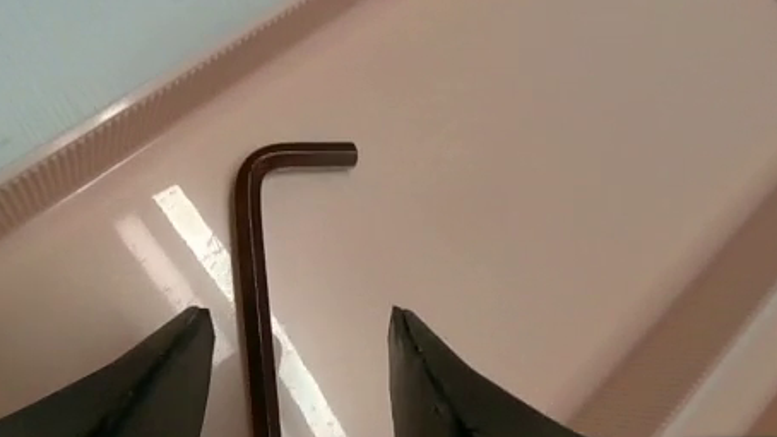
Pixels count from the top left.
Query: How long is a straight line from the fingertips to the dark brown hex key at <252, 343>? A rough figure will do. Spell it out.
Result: five centimetres
